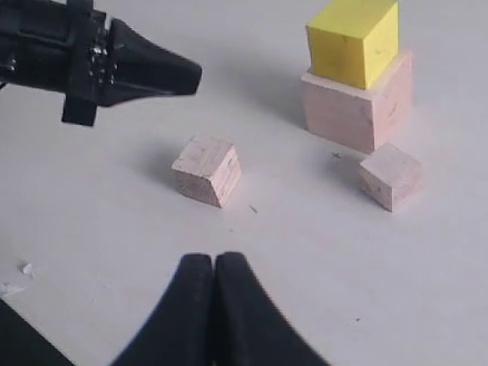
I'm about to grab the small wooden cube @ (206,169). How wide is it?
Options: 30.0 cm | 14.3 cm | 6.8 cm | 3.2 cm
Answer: 6.8 cm
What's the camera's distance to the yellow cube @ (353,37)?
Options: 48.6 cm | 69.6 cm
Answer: 48.6 cm
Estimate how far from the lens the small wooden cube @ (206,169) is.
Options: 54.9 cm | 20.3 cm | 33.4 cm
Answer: 54.9 cm
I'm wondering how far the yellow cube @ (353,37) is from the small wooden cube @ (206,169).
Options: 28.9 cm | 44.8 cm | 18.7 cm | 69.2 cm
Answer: 18.7 cm
